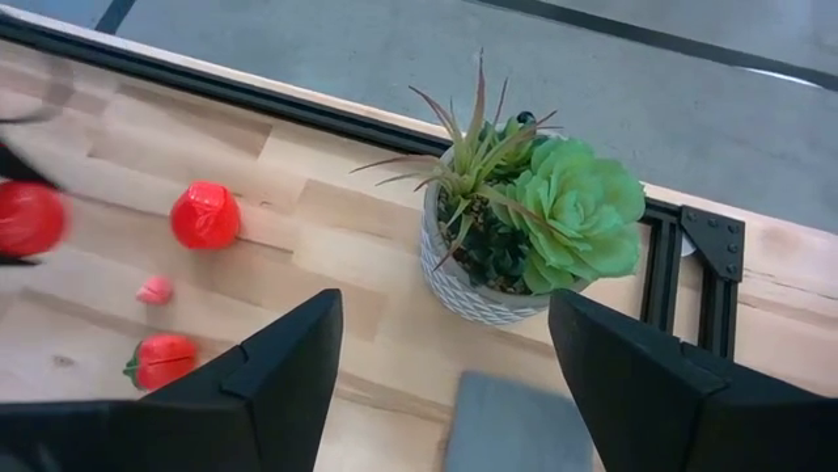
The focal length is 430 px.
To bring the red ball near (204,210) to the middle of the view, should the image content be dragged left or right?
right

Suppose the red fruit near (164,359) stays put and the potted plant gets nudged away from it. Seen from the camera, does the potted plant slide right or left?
right

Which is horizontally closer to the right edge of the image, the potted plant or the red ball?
the potted plant

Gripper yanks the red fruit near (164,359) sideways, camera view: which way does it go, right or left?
right

